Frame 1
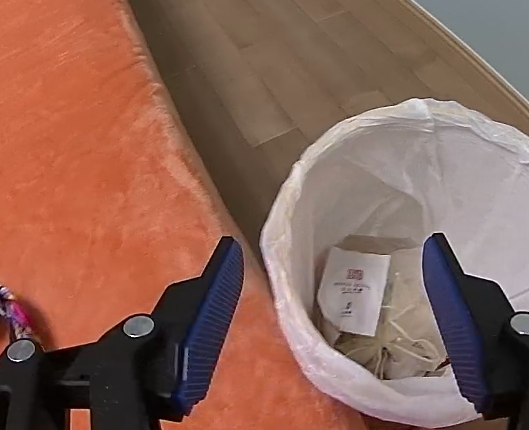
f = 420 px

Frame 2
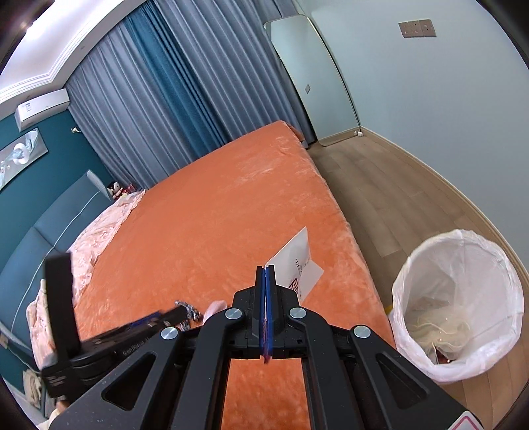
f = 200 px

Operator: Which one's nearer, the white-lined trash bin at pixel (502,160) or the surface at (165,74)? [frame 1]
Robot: The white-lined trash bin at pixel (502,160).
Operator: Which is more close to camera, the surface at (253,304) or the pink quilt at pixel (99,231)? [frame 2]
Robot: The surface at (253,304).
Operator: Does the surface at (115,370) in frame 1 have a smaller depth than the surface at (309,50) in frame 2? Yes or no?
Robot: Yes.
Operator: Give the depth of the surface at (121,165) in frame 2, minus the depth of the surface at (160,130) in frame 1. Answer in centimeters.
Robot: 164.4 centimetres.
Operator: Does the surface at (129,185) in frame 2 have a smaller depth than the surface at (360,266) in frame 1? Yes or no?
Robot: No.
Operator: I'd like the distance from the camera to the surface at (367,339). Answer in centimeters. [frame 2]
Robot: 6.2 centimetres.
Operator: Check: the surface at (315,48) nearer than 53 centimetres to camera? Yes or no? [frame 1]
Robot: No.
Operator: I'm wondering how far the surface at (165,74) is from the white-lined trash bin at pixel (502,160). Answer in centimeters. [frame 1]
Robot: 91.7 centimetres.
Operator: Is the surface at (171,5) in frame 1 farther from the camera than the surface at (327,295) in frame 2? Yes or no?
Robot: Yes.
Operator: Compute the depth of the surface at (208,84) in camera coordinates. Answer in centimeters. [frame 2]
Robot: 159.4 centimetres.
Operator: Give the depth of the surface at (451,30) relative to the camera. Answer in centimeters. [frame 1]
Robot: 98.6 centimetres.
